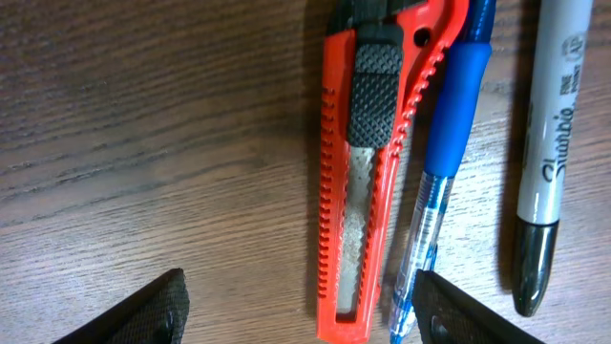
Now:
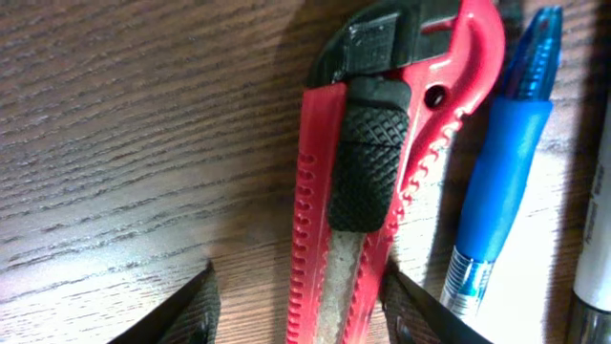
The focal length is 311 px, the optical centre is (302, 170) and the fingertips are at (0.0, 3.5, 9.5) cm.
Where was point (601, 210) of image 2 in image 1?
[532, 139]
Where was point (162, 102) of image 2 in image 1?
[200, 39]
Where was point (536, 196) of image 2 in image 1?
[486, 131]
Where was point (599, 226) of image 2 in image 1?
[531, 152]
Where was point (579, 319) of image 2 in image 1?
[520, 238]
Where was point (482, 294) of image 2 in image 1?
[444, 209]
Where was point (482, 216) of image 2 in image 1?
[442, 138]
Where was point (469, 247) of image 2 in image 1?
[434, 166]
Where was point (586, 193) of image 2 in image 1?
[524, 130]
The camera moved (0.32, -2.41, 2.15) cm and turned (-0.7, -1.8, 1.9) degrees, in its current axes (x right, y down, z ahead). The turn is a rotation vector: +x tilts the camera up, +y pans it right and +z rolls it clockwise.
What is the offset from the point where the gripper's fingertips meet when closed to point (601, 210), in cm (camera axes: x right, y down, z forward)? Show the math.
In image 1: (532, 139)
Lens distortion: small
With the camera's turn undone = (532, 139) rotated by (0.7, 1.8, -1.9) degrees = (547, 126)
Shift in y = 126 - 210 = -84 px
Pixels from centre = 126 - 170 = -44 px
Depth = (focal length * move down - pixels from centre * move ahead) / shift = (311 * (-2.41) - (-44) * 2.15) / (-84) = (-749.51 - (-94.6)) / (-84) = -654.91 / (-84) = 7.8 cm
Right of the camera = (x - centre x) * depth / focal length = (601 - 302) * 7.8 / 311 = 7.5 cm
Down from the camera = (y - centre y) * depth / focal length = (210 - 170) * 7.8 / 311 = 1.0 cm
Offset = (right, down, depth) - fingertips = (7.5, 1.0, 7.8) - (0.0, 3.5, 9.5) = (7.5, -2.5, -1.7) cm
Would the fingertips close on that exact spot? no
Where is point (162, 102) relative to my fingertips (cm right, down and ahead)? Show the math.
In image 1: (200, 39)
Lens distortion: small
With the camera's turn undone = (200, 39) rotated by (0.7, 1.8, -1.9) degrees = (206, 39)
Shift in y = 39 - 102 = -63 px
Pixels from centre = 39 - 170 = -131 px
Depth = (focal length * move down - pixels from centre * move ahead) / shift = (311 * (-2.41) - (-131) * 2.15) / (-63) = (-749.51 - (-281.65)) / (-63) = -467.86 / (-63) = 7.4 cm
Right of the camera = (x - centre x) * depth / focal length = (162 - 302) * 7.4 / 311 = -3.3 cm
Down from the camera = (y - centre y) * depth / focal length = (102 - 170) * 7.4 / 311 = -1.6 cm
Offset = (right, down, depth) - fingertips = (-3.3, -1.6, 7.4) - (0.0, 3.5, 9.5) = (-3.3, -5.1, -2.1) cm
Would the fingertips close on that exact spot? no
